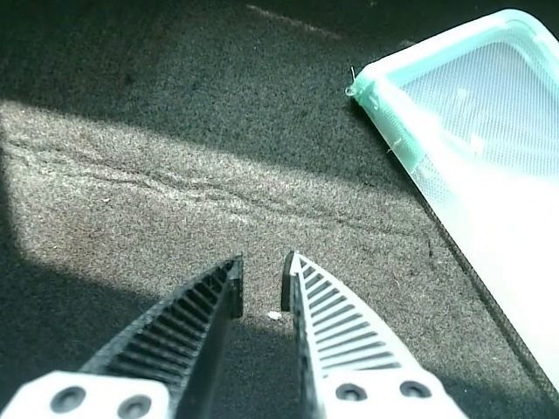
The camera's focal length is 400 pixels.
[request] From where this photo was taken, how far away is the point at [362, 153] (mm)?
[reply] 213
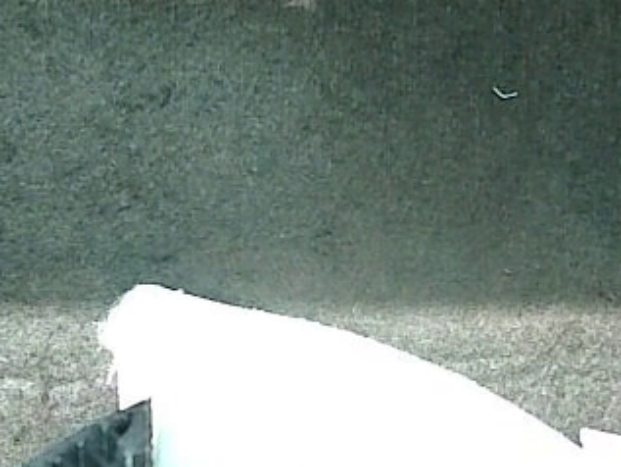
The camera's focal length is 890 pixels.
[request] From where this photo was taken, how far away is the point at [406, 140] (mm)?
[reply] 222
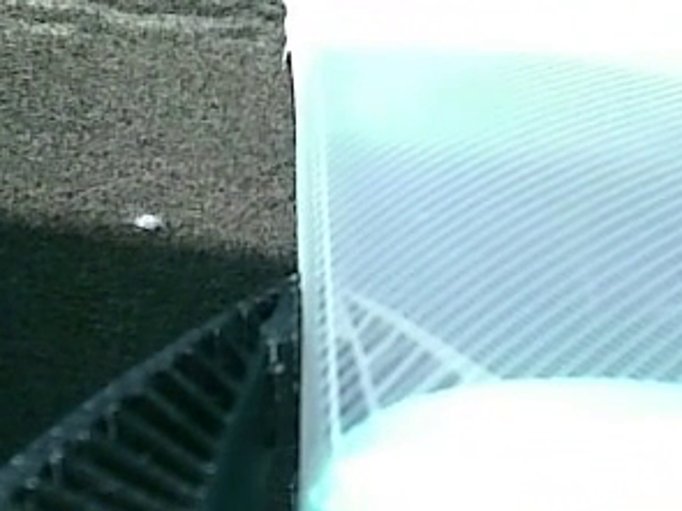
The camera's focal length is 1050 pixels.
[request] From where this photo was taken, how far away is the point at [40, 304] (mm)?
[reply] 264
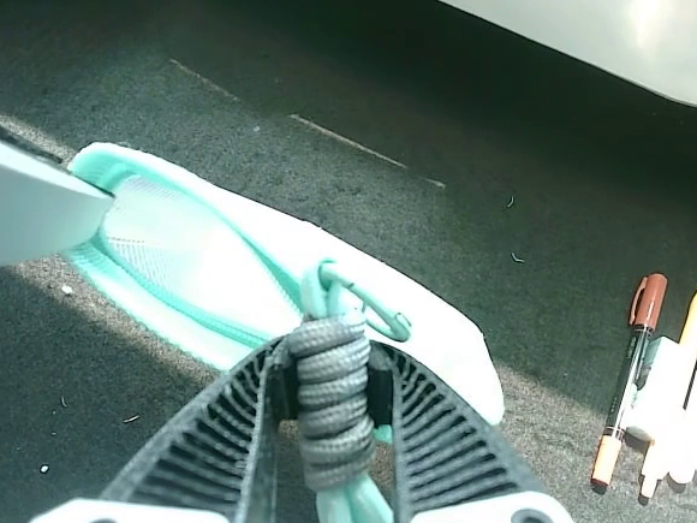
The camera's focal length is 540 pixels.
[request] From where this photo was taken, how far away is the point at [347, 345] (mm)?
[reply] 120
